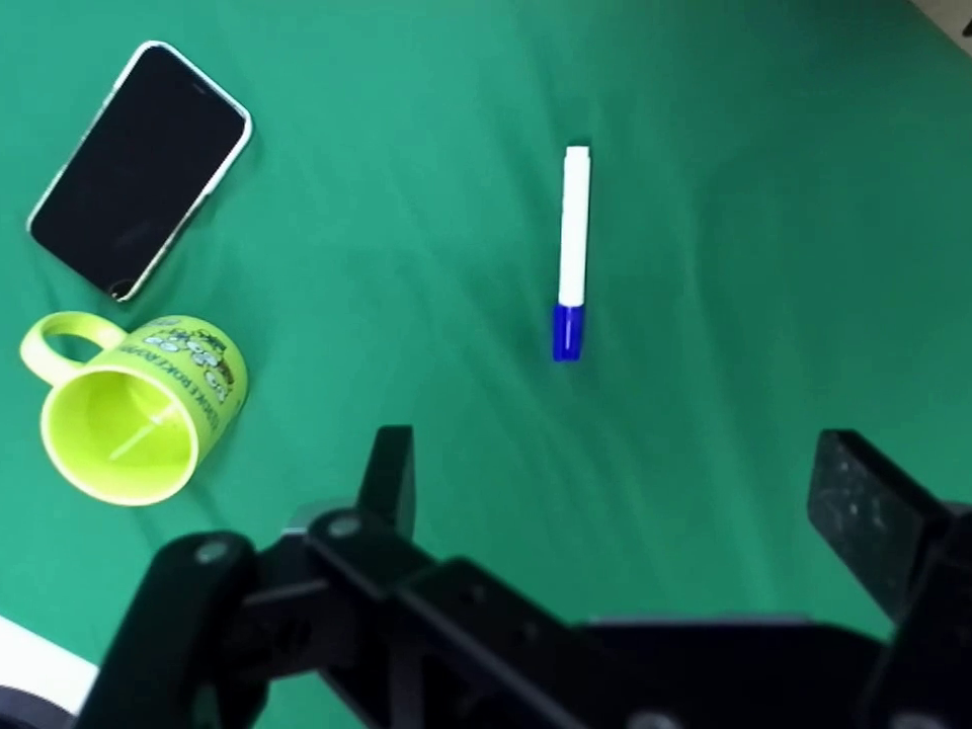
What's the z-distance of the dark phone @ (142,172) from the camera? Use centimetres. 44 centimetres or so.
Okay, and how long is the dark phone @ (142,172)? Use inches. Looks like 6 inches.
